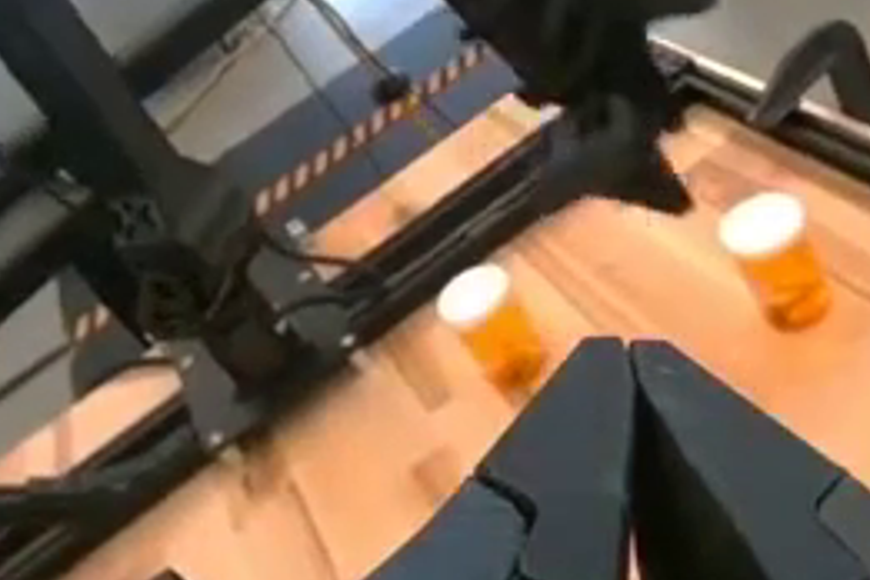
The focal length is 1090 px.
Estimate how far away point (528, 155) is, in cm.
82.9
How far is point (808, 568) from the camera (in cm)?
6.2
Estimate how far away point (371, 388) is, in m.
0.726
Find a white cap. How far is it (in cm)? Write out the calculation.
Location: (478, 291)
Edges: (446, 323), (503, 266)
Size in the image = sqrt((503 - 446)**2 + (323 - 266)**2) = 81 px
True size ~ 4.7 cm
Distance from the camera = focal length * true size / size in the image = 1090 * 4.7 / 81 = 63.2 cm
